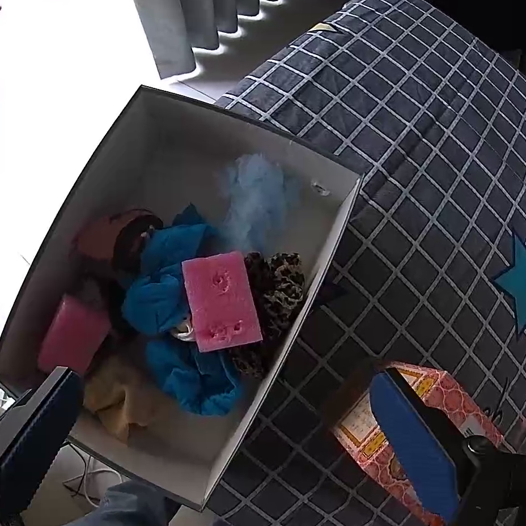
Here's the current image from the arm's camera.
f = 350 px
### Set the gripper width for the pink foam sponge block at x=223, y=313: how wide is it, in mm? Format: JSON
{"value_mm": 45}

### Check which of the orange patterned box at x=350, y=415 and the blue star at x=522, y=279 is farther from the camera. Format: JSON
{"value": "blue star"}

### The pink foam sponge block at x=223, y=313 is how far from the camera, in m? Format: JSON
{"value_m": 0.250}

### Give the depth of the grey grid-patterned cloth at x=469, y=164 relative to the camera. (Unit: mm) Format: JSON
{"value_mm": 338}

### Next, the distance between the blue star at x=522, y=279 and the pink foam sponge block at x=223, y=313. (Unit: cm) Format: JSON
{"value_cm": 36.9}

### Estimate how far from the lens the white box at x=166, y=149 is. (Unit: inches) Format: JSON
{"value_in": 13.9}

